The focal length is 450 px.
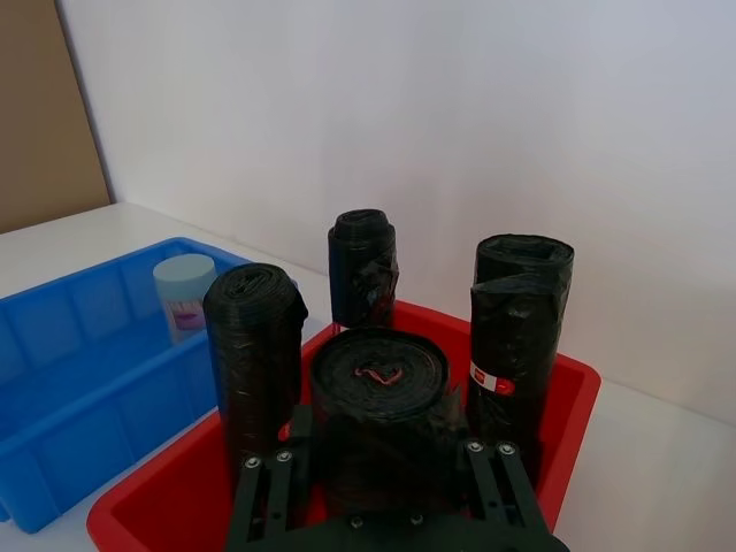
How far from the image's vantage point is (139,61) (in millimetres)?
589

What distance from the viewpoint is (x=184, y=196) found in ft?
2.165

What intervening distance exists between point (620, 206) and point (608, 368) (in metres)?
0.143

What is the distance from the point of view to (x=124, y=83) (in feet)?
2.059

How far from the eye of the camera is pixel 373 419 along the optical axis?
0.404 ft

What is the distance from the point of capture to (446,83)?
0.365 m

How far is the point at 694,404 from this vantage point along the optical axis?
0.351m

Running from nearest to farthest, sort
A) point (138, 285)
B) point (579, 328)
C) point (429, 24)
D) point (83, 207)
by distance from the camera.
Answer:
1. point (429, 24)
2. point (579, 328)
3. point (138, 285)
4. point (83, 207)

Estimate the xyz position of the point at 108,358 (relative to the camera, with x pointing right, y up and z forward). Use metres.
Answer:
(-0.229, -0.073, 0.400)

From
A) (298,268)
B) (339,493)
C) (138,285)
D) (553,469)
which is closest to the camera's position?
(339,493)

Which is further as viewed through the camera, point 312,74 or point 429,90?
point 312,74

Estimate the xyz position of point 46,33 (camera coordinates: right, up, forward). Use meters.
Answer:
(-0.451, 0.343, 0.634)

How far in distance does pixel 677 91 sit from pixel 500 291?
191mm

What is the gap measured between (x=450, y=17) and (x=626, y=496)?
35.8cm

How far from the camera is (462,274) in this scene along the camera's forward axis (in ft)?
1.423

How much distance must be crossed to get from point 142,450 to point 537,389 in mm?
259

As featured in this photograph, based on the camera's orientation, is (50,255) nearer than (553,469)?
No

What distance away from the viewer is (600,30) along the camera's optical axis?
11.42 inches

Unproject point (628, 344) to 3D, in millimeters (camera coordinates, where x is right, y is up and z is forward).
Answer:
(213, -55, 365)

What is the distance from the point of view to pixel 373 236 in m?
0.259

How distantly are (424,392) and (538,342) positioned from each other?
0.115 metres

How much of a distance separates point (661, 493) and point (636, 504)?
0.81 inches

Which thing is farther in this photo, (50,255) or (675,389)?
(50,255)
